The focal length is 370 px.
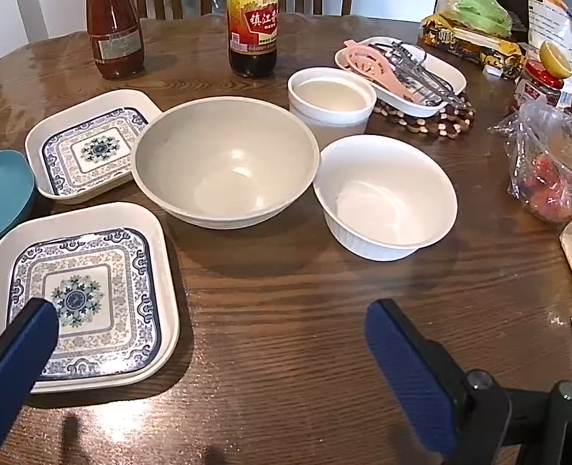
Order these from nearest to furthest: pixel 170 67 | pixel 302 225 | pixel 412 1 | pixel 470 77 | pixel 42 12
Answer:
1. pixel 302 225
2. pixel 170 67
3. pixel 470 77
4. pixel 42 12
5. pixel 412 1

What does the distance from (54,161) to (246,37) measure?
0.863 feet

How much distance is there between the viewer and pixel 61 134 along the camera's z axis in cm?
34.1

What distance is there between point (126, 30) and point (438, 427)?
19.24 inches

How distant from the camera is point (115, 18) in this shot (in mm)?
363

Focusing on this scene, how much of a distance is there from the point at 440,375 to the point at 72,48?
673 millimetres

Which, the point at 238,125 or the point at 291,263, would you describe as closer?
the point at 291,263

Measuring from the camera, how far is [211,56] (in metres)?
0.48

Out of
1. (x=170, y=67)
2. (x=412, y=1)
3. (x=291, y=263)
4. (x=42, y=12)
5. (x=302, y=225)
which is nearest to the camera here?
(x=291, y=263)

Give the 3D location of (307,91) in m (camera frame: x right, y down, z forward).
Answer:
(0.025, -0.140, 0.348)

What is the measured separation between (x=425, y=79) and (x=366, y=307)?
11.22 inches

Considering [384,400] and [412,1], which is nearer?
[384,400]

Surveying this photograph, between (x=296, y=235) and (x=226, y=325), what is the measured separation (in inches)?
3.69

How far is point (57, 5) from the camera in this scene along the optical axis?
3.507 feet

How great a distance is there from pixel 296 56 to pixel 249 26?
0.13m

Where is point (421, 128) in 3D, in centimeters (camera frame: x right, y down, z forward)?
(16.0, -11.4, 39.2)

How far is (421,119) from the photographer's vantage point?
39.0cm

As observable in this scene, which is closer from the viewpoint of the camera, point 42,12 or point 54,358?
point 54,358

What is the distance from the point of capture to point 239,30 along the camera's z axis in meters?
0.38

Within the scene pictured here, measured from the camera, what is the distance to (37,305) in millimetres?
90

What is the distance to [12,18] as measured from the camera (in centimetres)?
91.5

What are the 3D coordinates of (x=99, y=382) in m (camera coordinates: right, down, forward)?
(-0.109, 0.096, 0.191)

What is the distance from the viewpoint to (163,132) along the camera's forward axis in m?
0.28
